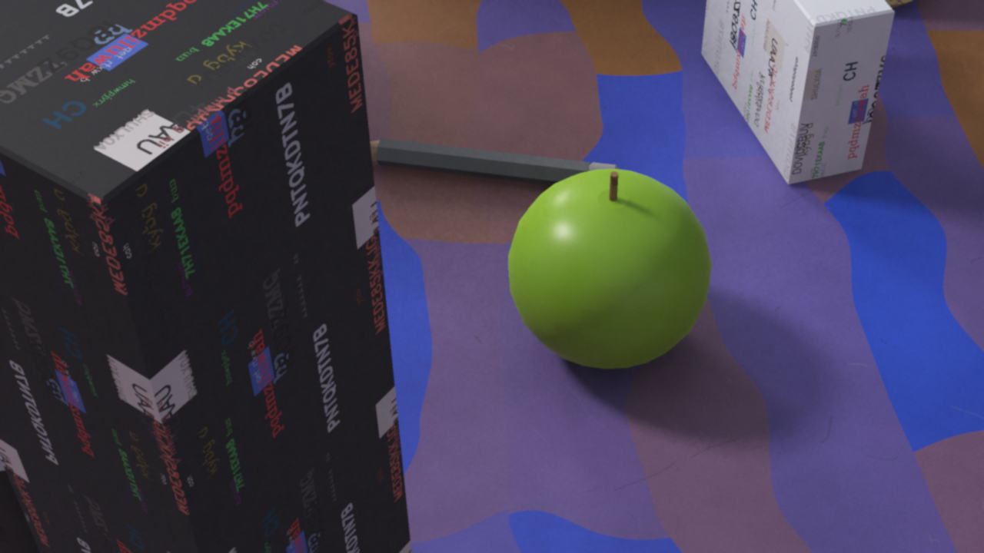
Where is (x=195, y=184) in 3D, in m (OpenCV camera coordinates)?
(-0.053, -0.016, 0.256)

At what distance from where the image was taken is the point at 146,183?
0.24m

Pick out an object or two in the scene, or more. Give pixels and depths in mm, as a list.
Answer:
- pencil (478,162): 538 mm

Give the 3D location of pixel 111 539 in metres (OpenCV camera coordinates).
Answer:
(-0.090, 0.062, 0.338)

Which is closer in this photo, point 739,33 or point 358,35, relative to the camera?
point 358,35

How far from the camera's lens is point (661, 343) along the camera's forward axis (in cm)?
44.8

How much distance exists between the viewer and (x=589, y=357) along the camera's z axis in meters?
0.45

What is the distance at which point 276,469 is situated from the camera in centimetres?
32.1

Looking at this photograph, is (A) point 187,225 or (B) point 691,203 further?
(B) point 691,203

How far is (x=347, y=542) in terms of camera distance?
1.203 ft

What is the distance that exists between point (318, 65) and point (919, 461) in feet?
0.85

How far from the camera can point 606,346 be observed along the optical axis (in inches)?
17.45

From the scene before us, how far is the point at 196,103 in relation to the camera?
25.6 centimetres

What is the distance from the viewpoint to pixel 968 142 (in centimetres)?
55.4

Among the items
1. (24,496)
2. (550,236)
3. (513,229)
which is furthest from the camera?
(513,229)

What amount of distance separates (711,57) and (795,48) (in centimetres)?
8.3

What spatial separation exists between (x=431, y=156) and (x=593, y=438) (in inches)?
5.57

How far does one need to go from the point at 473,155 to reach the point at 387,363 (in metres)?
0.21
